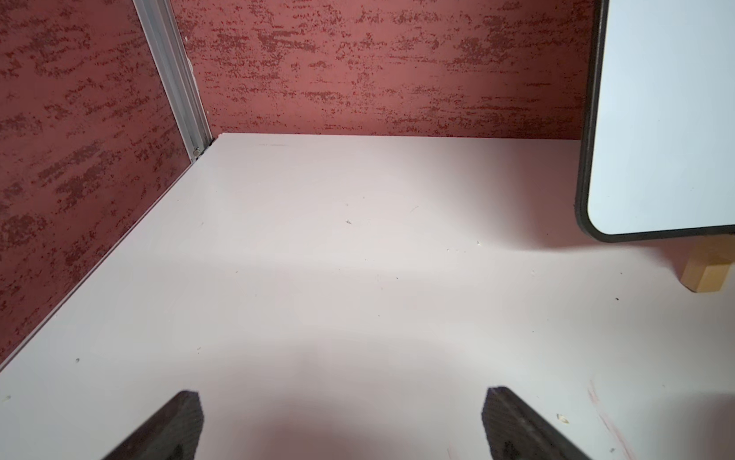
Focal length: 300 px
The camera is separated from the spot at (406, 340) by 0.215 m.
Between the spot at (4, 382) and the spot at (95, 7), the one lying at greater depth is the spot at (95, 7).
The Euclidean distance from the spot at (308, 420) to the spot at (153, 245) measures 0.221 m.
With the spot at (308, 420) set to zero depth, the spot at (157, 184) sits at 0.237 m.
